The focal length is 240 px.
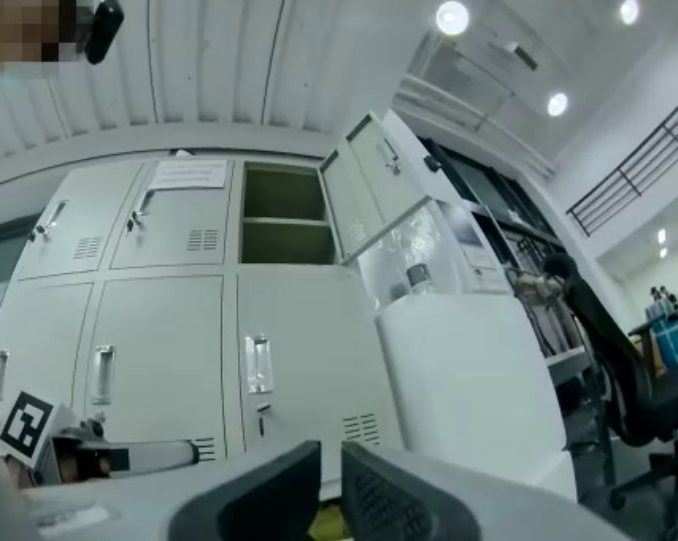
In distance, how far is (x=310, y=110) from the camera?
5.368ft

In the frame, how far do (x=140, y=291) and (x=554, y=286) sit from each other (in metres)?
2.454

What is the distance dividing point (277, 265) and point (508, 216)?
3.654m

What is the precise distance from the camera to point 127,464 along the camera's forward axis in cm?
11.7

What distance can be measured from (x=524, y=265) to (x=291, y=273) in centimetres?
329.7

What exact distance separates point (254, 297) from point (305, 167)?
0.552 m

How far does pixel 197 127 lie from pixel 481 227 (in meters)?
2.974

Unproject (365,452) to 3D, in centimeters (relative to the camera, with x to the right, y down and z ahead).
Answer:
(1.2, 7.5, 8.2)

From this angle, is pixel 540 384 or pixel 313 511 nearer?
pixel 313 511

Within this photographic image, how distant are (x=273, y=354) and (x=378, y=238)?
33.8 cm

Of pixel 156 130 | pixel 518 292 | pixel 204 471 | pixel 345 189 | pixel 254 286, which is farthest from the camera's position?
pixel 518 292

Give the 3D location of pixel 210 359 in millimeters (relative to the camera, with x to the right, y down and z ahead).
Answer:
(-234, 153, 379)

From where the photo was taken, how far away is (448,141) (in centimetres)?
389.9

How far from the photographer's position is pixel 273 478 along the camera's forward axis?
6.1cm

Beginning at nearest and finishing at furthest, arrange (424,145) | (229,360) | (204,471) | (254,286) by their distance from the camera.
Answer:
(204,471) → (229,360) → (254,286) → (424,145)

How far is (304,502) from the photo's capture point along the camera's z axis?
74mm

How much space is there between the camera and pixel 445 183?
230.2 cm

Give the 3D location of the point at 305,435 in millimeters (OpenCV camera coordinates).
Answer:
(-56, 274, 338)

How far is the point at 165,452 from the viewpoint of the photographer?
142 mm

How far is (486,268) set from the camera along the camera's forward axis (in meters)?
1.678

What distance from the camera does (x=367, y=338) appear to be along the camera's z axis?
497 millimetres

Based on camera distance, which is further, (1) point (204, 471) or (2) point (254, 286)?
(2) point (254, 286)

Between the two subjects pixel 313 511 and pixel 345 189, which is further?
pixel 345 189
